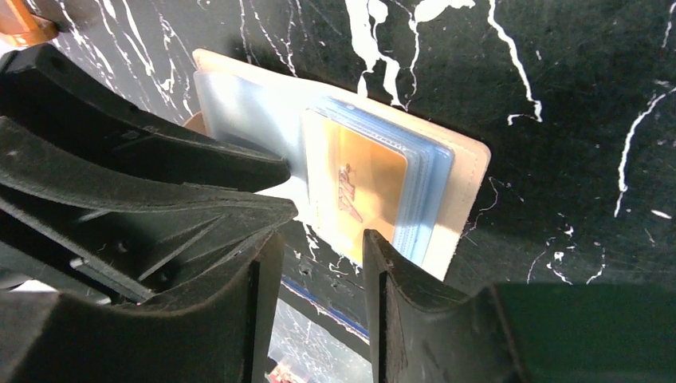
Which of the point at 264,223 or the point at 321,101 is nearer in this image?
the point at 321,101

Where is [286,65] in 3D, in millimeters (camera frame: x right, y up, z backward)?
(-25, 61, -163)

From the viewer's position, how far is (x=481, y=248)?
0.501ft

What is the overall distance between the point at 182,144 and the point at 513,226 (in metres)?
0.152

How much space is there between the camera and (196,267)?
0.571ft

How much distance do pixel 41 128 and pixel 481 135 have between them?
16.8 centimetres

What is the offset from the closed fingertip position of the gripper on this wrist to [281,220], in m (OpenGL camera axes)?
(-0.022, 0.004, -0.030)

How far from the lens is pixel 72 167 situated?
0.391 ft

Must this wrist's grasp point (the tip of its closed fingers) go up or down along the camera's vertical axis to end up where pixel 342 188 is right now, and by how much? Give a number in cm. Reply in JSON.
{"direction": "up", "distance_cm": 2.1}

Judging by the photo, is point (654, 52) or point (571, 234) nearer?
point (654, 52)

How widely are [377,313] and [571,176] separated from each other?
75 millimetres

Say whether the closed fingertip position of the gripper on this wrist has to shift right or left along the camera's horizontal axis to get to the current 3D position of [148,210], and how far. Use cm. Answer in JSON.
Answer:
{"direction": "left", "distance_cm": 6.8}

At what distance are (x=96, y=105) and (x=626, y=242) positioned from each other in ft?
0.675

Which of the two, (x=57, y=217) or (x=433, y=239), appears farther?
(x=433, y=239)

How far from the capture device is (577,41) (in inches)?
3.47

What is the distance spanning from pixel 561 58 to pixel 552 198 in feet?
0.156

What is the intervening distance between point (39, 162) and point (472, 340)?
0.137m

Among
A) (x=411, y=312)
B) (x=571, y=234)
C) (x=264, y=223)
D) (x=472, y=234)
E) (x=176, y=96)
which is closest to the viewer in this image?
(x=411, y=312)

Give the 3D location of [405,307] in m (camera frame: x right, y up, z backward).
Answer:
(0.012, -0.021, -0.064)

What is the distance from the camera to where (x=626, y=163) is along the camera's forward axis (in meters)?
0.098

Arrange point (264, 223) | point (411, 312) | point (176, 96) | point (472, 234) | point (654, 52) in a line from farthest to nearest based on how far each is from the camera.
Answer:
1. point (176, 96)
2. point (264, 223)
3. point (472, 234)
4. point (654, 52)
5. point (411, 312)

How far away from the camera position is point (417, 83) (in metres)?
0.125

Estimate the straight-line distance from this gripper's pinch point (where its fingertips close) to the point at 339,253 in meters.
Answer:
0.092

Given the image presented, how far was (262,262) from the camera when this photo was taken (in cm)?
10.6

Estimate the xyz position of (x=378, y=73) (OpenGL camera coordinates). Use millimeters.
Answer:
(15, 47, -133)

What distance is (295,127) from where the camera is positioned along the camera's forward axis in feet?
0.579

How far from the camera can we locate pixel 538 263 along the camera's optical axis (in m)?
0.138
